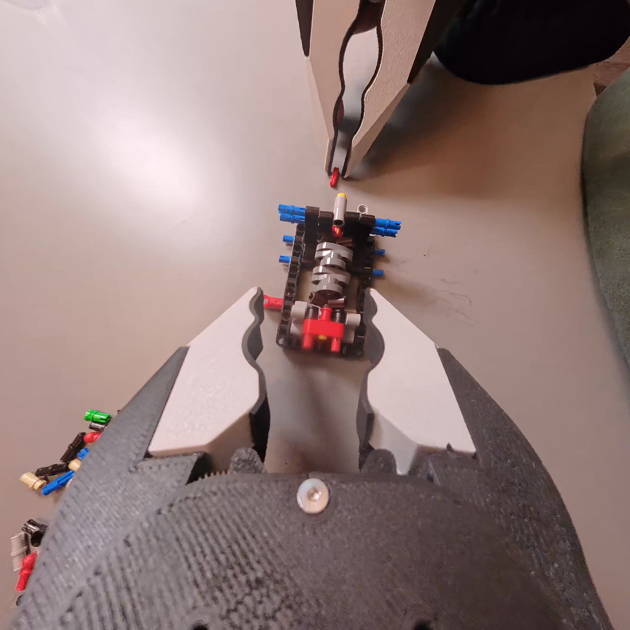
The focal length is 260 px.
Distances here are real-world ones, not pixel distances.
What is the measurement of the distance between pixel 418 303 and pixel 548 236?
117 mm

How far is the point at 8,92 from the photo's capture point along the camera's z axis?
0.21 meters

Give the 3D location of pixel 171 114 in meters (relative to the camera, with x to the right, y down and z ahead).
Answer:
(-0.116, -0.162, 0.213)

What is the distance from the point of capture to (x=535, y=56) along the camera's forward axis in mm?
224

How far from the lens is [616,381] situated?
6.89 inches

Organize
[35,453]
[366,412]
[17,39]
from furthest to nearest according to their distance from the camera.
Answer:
[17,39] → [35,453] → [366,412]

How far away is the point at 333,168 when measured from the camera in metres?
0.20

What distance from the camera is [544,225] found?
201 millimetres

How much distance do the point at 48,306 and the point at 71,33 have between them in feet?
0.81

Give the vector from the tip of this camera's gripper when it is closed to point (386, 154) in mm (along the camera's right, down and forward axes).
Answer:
(57, -115, 59)

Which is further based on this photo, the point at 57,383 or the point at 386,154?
the point at 386,154

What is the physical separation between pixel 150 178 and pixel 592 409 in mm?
345

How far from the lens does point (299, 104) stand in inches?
8.67

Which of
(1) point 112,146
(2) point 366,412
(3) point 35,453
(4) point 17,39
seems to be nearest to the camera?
(2) point 366,412

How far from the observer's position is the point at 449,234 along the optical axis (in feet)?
0.65

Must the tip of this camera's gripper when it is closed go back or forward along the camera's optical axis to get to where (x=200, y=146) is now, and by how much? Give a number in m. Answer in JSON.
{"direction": "forward", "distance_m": 0.055}

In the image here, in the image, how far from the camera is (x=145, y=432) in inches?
2.55

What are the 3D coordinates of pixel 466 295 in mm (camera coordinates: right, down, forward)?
(107, -14, 186)

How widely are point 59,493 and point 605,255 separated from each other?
1.244 ft

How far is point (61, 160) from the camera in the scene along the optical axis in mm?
200

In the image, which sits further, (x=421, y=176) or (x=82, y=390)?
(x=421, y=176)

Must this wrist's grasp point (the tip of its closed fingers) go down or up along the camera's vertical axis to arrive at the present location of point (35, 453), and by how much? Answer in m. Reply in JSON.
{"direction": "down", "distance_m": 0.095}

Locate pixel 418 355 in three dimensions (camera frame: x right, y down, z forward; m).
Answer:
(0.035, 0.014, 0.089)

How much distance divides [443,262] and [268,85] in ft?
0.68

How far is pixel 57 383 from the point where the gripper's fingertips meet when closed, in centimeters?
16.9

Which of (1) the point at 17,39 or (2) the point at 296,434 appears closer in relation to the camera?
(2) the point at 296,434

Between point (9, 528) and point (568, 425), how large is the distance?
1.089 feet
